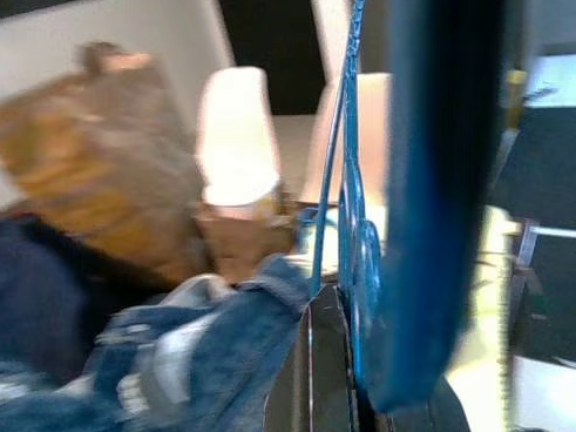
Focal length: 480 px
**Please tell me the depth of the point at (103, 265) as seen from the camera. Give it in centimetres. Answer in a sentence.**
Seen from the camera, the point at (103, 265) lies at a depth of 58.0 cm.

**Find the depth of the point at (303, 371). Give it in centimetres. Answer in a sentence.**
The point at (303, 371) lies at roughly 7.6 cm from the camera.

**checking depth order, the point at (78, 228) or the point at (22, 349) nearer the camera? Answer in a sentence.**
In the depth comparison of the point at (78, 228) and the point at (22, 349), the closer one is the point at (22, 349).

**How far from the camera would you say the point at (298, 222) is (centimetres)? Answer in a sentence.**
The point at (298, 222) lies at roughly 62.7 cm from the camera.

**Depth reading at the point at (149, 332) (centimetres)? Answer in a sentence.**
The point at (149, 332) has a depth from the camera of 38.9 cm.

**Between the point at (298, 222) and the point at (103, 265), what's the distance (centimetres)? Answer in a sentence.**
The 3D distance between the point at (298, 222) and the point at (103, 265) comes to 24.5 cm.

**Distance, the point at (22, 349) to the point at (303, 371) (centimetres)? Answer in a sentence.**
The point at (22, 349) and the point at (303, 371) are 45.0 cm apart.

